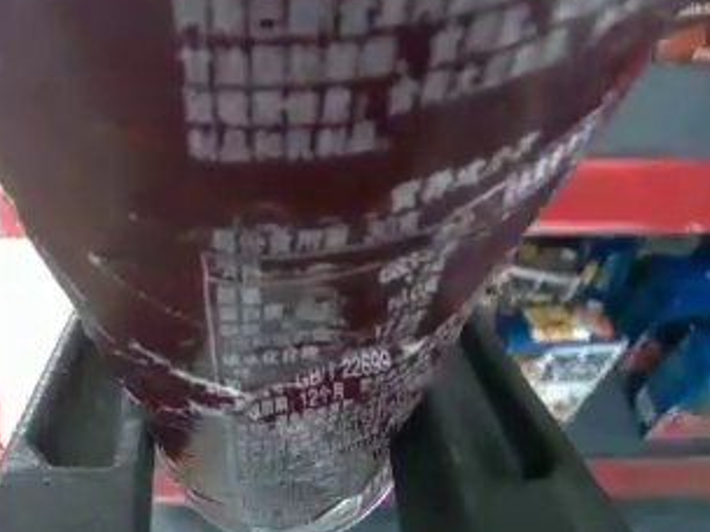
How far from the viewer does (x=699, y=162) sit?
47.3 cm

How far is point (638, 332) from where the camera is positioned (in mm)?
655

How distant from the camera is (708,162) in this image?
47.5 centimetres

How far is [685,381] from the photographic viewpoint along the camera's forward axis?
2.112ft

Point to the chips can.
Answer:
(274, 201)
